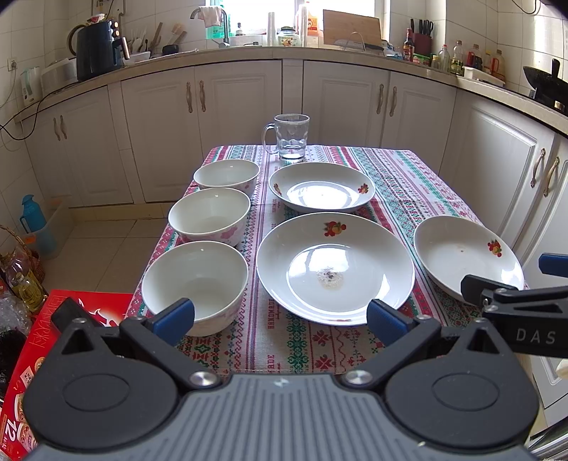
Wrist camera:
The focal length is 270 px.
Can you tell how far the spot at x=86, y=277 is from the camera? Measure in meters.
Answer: 1.022 meters
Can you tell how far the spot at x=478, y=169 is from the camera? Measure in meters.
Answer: 0.881 meters
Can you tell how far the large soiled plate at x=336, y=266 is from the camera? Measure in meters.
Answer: 0.321 meters
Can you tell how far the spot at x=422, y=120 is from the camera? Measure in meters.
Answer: 1.039 meters
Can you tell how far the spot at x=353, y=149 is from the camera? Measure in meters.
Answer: 0.658 meters
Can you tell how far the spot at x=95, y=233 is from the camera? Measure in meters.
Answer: 1.272 meters
